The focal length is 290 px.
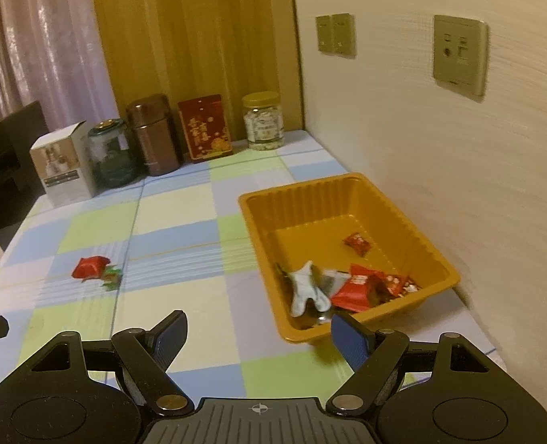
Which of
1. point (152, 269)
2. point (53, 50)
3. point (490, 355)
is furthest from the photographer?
point (53, 50)

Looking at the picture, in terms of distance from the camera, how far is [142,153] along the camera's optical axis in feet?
2.267

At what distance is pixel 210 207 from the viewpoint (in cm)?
57.1

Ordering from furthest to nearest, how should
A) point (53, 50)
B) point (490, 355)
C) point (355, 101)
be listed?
point (53, 50)
point (355, 101)
point (490, 355)

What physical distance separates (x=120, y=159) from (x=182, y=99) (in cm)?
22.4

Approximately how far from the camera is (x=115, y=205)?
24.55 inches

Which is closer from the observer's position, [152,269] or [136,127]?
[152,269]

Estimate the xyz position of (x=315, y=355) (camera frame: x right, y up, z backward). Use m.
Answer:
(0.048, -0.145, -0.304)

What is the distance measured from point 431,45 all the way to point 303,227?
341 mm

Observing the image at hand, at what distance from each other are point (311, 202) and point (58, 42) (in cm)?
162.4

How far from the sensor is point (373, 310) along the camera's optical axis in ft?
0.887

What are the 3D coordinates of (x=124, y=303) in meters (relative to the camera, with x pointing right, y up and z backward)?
(-0.218, -0.117, -0.389)

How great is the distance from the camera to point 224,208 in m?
0.562

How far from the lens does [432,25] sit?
0.878 feet

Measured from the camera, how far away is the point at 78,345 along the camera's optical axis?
69 millimetres

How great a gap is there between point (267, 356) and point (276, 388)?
0.042 m

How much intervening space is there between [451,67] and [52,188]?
2.801ft

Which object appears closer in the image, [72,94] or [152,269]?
[152,269]

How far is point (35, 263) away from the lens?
1.567 ft

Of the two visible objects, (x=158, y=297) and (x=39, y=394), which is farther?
(x=158, y=297)

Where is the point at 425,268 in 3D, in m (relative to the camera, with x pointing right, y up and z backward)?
(0.190, -0.055, -0.336)

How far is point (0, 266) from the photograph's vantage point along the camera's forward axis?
0.477 metres

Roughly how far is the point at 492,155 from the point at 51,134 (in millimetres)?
885
